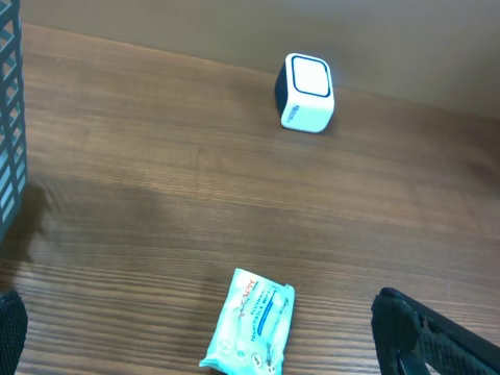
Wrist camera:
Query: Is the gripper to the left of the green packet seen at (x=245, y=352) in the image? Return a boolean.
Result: true
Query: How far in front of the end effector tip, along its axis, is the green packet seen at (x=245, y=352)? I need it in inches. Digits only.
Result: 5.5
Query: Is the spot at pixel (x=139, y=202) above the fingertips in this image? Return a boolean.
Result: true
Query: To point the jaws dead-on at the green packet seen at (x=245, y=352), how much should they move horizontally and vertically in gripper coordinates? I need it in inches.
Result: right by 1.6, down by 7.7
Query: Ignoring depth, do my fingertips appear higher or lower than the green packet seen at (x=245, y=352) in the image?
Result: higher
